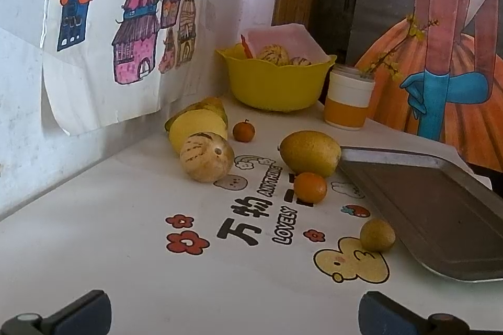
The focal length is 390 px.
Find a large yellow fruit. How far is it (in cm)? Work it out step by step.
Position in the image: (305, 150)
Edge pixels: (279, 149), (340, 156)
Size in the image = sqrt((340 - 279)^2 + (156 - 149)^2) = 61 px
Actual size ≈ 6.6 cm
Distance from the camera = focal length * actual size / size in the image = 390 * 6.6 / 61 = 42.2 cm
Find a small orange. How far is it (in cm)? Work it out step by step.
Position in the image: (311, 187)
Edge pixels: (294, 182), (325, 193)
Size in the image = sqrt((325 - 294)^2 + (193 - 182)^2) = 33 px
Actual size ≈ 3.2 cm
Distance from the camera = focal length * actual size / size in the image = 390 * 3.2 / 33 = 37.8 cm
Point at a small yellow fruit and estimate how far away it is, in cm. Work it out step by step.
Position in the image: (206, 157)
Edge pixels: (183, 169), (228, 144)
Size in the image = sqrt((228 - 183)^2 + (169 - 144)^2) = 51 px
Actual size ≈ 4.9 cm
Distance from the camera = focal length * actual size / size in the image = 390 * 4.9 / 51 = 37.5 cm
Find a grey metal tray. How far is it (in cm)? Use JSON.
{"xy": [456, 228], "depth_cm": 35.5}
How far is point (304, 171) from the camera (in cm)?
40.9
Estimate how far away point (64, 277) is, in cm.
21.7
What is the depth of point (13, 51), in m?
0.228
